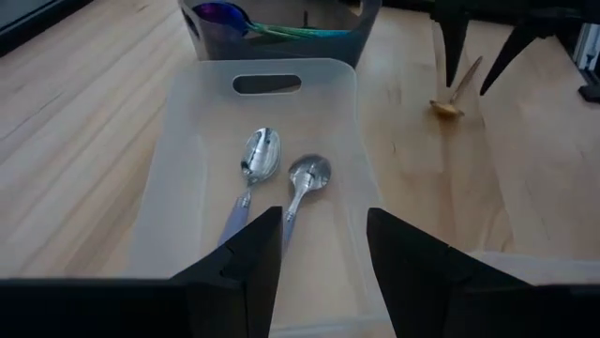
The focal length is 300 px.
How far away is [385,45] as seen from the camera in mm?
423

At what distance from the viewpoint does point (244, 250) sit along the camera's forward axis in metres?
0.07

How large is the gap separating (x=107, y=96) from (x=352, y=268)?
30.5 centimetres

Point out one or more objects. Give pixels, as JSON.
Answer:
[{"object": "clear tray", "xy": [198, 141]}]

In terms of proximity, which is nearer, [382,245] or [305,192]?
[382,245]

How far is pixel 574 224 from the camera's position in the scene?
252 mm

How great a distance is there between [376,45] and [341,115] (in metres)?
0.17

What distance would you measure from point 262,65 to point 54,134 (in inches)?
8.31

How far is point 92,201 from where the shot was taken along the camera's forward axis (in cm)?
24.0

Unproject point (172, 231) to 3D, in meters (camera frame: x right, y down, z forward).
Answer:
(-0.098, 0.045, 0.227)

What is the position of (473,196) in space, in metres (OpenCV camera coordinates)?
(0.151, 0.022, 0.265)

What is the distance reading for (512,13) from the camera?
0.26 meters

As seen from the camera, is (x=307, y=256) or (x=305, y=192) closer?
(x=307, y=256)

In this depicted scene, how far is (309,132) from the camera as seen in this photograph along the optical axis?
301 millimetres

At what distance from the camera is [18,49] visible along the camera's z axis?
37.0cm

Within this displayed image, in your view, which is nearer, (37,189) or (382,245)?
(382,245)

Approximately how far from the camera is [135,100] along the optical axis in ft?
1.05

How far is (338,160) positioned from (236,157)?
0.09 meters
